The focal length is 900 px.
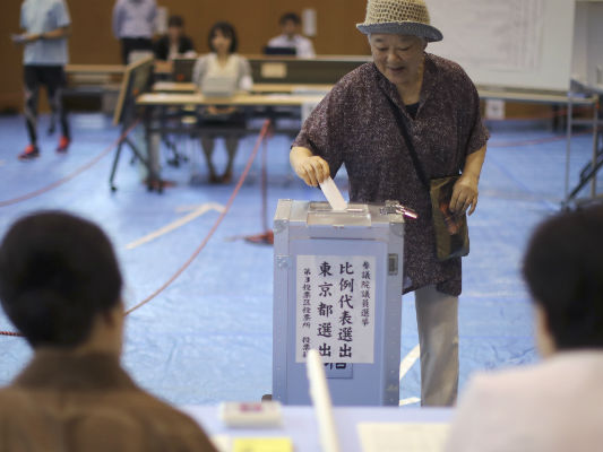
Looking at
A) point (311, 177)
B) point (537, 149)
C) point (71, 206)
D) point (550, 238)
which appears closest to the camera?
point (550, 238)

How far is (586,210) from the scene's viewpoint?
1.31m

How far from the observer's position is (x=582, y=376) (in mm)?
1173

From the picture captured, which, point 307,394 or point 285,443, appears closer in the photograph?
point 285,443

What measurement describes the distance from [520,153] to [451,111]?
765 cm

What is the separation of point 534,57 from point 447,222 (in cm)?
326

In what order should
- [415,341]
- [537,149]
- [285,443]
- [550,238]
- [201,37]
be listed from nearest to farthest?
1. [550,238]
2. [285,443]
3. [415,341]
4. [537,149]
5. [201,37]

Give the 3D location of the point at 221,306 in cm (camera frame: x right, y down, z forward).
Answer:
(-43, 43, 478)

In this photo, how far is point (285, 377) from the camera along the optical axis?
264 cm

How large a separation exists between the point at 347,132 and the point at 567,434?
5.65 feet

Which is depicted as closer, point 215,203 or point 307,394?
point 307,394

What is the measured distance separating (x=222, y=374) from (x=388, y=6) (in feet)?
6.27

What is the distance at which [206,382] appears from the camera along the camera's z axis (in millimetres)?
3798

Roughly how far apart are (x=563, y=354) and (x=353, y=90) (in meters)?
1.62

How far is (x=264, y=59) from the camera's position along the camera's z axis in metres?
9.86

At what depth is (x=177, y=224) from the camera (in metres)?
6.62

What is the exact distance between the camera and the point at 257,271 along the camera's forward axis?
5.45 meters

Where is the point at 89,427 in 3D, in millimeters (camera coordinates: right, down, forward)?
(-280, 268, 1193)

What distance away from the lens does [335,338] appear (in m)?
2.58

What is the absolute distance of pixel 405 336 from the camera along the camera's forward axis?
444 cm

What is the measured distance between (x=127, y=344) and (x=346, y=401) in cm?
185

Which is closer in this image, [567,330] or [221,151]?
[567,330]

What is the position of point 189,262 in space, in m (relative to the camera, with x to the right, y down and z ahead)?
(-0.69, 0.23, 5.51)
